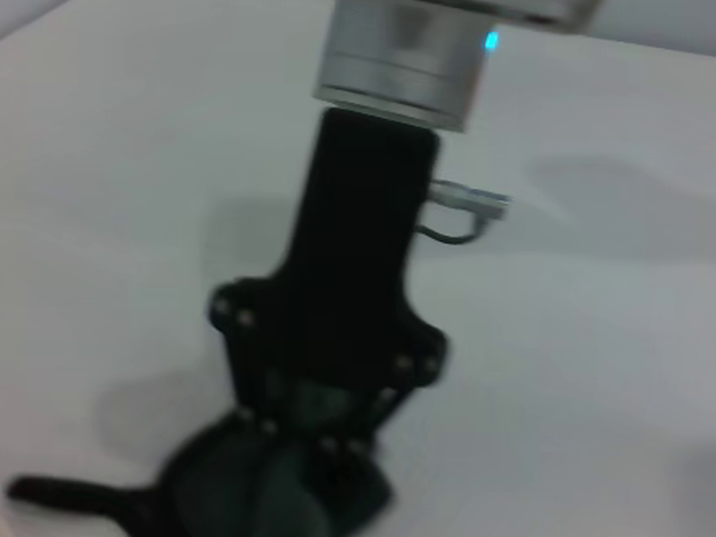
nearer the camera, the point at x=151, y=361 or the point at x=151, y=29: point at x=151, y=361
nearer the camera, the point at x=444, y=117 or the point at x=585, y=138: point at x=444, y=117
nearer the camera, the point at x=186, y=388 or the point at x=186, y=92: point at x=186, y=388
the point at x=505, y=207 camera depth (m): 0.554
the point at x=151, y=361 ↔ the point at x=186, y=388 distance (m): 0.024
